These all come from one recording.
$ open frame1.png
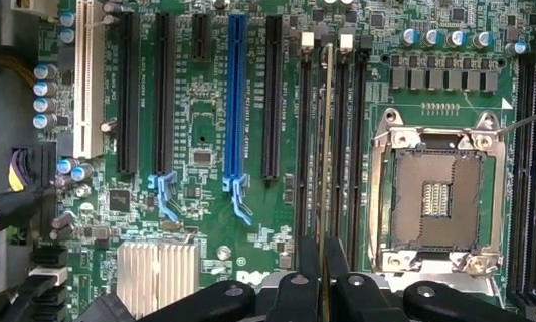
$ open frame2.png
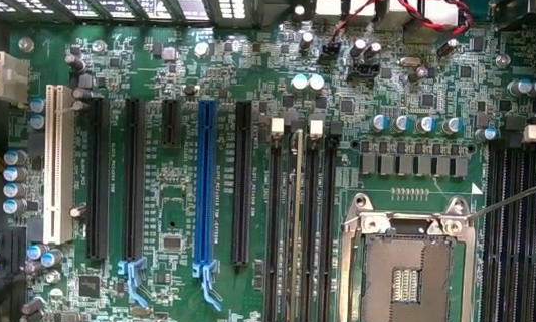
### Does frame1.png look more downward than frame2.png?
yes

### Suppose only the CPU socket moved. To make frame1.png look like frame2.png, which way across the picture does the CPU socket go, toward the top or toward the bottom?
toward the bottom

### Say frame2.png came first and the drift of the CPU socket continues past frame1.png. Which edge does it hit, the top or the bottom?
the top

